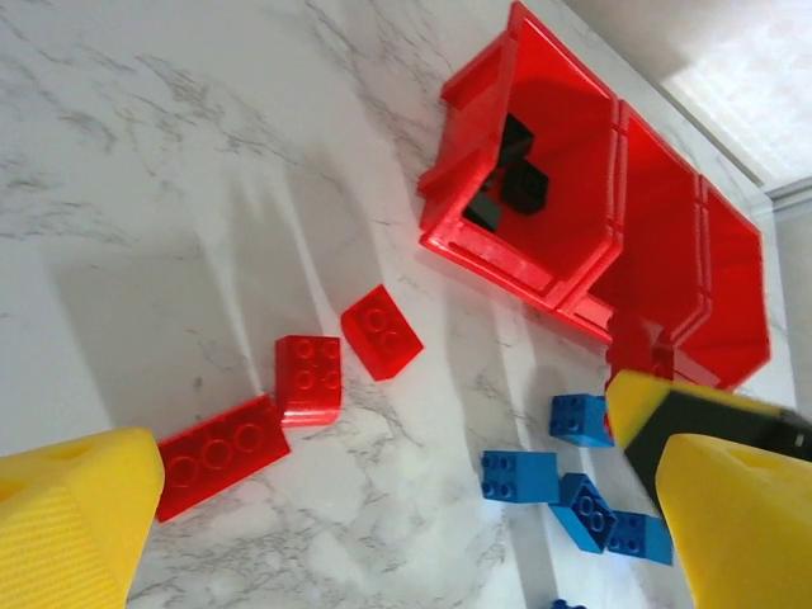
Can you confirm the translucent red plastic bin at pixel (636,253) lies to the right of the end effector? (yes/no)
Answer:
yes
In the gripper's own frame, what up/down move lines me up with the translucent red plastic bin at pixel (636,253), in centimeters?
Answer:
down 11.5
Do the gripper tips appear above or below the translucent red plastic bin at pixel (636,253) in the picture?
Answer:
below
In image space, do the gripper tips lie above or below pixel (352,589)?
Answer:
above
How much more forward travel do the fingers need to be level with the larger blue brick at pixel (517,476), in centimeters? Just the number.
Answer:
15.0
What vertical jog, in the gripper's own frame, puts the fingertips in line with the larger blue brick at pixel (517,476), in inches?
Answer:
down 6.9
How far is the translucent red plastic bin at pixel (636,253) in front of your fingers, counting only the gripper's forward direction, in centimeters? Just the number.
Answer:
36.1
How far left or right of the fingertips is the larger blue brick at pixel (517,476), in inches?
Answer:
right 2.6
